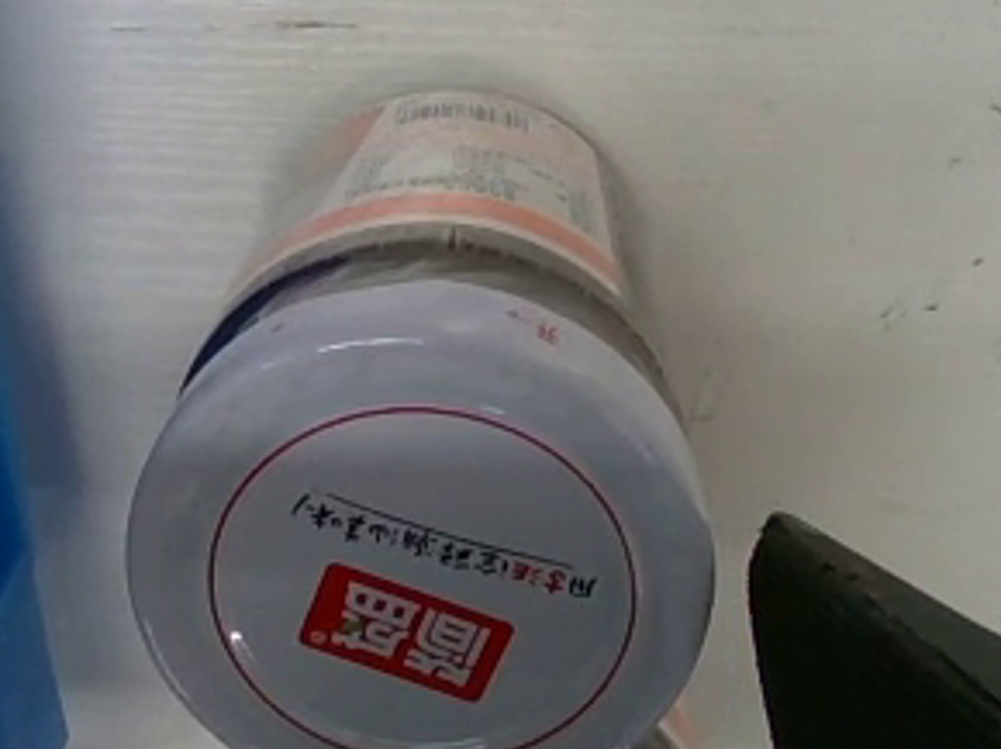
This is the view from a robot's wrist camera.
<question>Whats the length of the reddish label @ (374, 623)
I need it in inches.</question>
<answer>0.8</answer>
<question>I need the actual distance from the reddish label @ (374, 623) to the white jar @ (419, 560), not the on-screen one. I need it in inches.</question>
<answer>0.4</answer>
